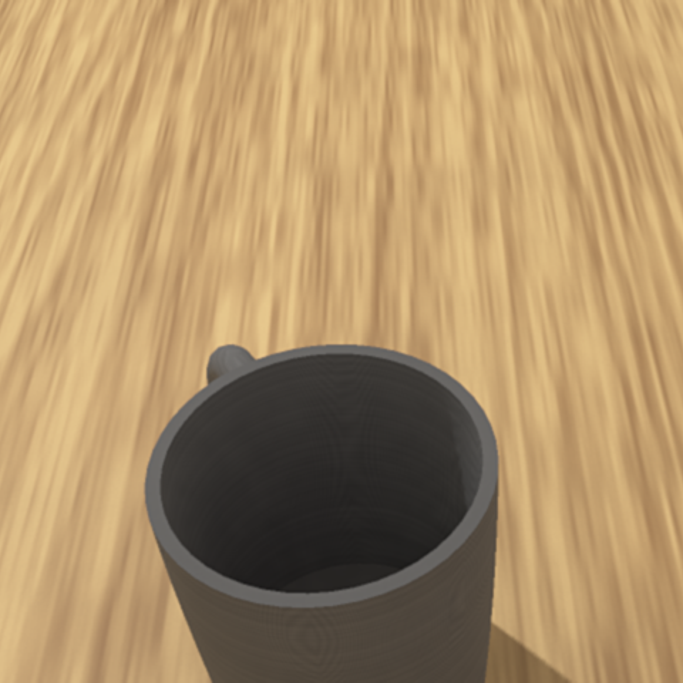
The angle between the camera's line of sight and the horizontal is 41°.
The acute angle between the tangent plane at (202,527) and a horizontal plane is 87°.
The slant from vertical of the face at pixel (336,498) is 4°.
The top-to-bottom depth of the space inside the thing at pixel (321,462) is 70 mm.
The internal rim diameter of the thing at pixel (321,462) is 66 mm.
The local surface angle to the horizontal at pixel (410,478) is 87°.
